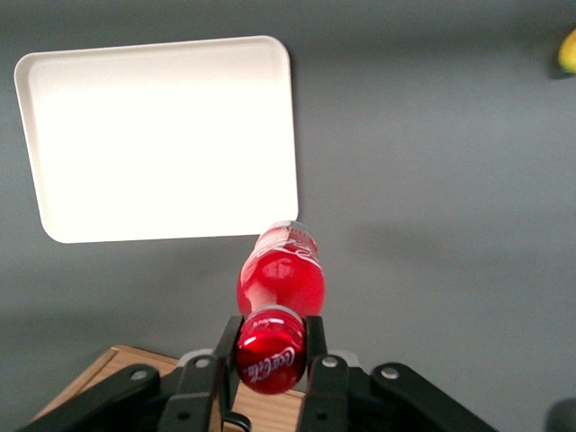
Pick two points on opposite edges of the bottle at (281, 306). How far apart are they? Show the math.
Physical size ≈ 4.4 cm
Edge pixels: (238, 306), (320, 307)
Apparent size = √((320 - 238)² + (307 - 306)²) = 82 px
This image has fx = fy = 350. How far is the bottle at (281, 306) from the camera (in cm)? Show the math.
Distance = focal length × physical size / apparent size = 350 × 4.4 / 82 = 18.8 cm
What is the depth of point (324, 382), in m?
0.098
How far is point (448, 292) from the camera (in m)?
0.518
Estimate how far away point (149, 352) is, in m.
0.551
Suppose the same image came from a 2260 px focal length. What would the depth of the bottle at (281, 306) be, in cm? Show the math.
Distance = focal length × physical size / apparent size = 2260 × 4.4 / 82 = 121.3 cm
